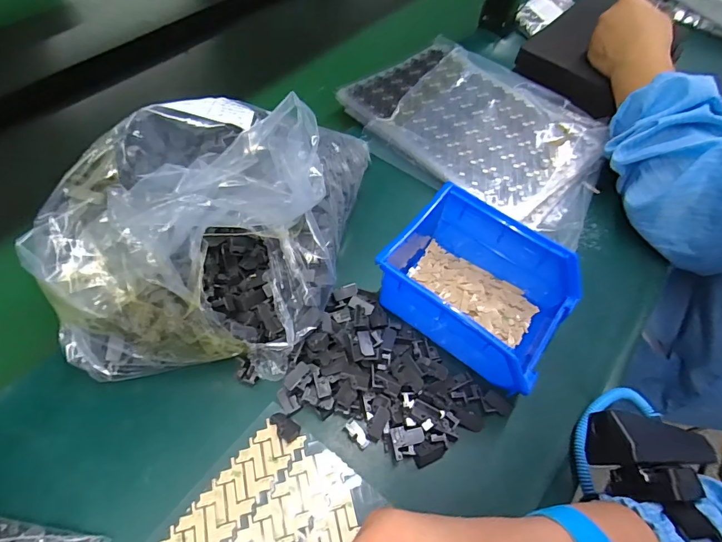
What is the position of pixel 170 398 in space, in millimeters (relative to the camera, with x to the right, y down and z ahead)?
(-138, 92, 300)

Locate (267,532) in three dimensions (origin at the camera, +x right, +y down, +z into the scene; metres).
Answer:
(-0.059, 0.165, 0.262)

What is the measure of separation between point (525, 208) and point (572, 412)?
0.653ft

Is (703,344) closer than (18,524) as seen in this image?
No

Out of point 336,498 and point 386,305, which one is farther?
point 386,305

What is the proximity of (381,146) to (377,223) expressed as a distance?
0.095m

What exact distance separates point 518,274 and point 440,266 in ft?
0.222

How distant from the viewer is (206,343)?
27.9 cm

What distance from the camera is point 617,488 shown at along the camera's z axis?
0.244m

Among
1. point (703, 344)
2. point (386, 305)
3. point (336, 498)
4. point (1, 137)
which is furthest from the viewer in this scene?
point (703, 344)

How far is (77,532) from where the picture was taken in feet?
0.825

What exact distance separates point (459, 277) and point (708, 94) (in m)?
0.295

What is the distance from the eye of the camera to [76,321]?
282 mm

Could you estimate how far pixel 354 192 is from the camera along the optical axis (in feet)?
1.247

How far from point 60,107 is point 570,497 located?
0.631 meters

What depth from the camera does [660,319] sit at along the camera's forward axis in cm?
59.3

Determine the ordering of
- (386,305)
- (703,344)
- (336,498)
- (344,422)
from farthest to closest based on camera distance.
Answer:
(703,344)
(386,305)
(344,422)
(336,498)

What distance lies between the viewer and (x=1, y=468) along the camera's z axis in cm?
26.8

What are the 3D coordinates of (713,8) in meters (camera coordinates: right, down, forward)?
(0.563, -0.420, 0.663)

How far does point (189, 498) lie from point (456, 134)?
1.392 feet

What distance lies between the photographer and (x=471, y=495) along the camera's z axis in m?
0.284

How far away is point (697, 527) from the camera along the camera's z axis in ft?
0.742

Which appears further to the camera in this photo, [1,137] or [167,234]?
[1,137]
